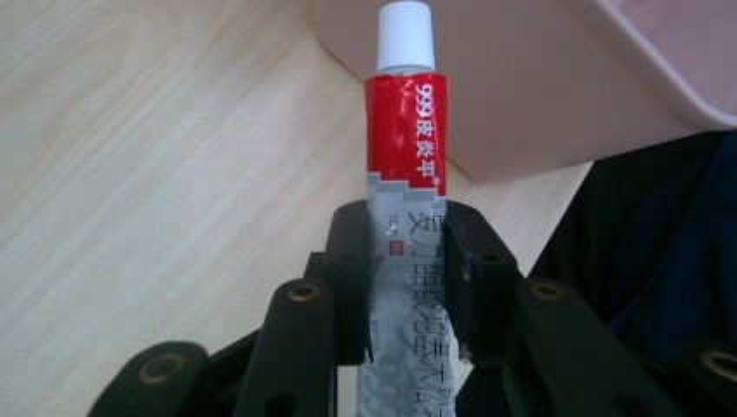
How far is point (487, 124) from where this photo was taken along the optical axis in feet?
0.56

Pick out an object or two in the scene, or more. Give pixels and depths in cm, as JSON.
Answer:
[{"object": "white cap", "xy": [404, 33], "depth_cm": 9.5}, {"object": "ointment tube", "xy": [405, 164], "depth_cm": 9.4}]

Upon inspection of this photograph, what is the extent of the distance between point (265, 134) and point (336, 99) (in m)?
0.04

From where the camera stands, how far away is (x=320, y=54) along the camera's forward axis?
0.683 feet

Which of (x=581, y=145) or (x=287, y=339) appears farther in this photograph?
(x=581, y=145)

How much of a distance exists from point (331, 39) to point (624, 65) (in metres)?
0.14

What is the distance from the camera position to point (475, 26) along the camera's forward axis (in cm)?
13.1

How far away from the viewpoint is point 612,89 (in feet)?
0.38

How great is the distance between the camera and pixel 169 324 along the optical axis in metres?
0.17

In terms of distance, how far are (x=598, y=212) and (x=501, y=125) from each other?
0.735 ft

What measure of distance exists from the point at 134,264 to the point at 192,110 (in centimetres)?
7.9

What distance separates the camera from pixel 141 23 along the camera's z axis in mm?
184

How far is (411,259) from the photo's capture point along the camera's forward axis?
0.311 ft

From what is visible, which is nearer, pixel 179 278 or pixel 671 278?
pixel 179 278

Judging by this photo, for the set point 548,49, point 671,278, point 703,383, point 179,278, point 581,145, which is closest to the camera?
point 703,383

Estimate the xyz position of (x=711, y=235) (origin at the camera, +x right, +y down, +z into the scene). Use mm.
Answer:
(270, 21, 294)

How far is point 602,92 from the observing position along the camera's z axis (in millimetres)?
119

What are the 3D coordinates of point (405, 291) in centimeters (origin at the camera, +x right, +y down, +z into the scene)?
(0.9, 2.0, 9.4)
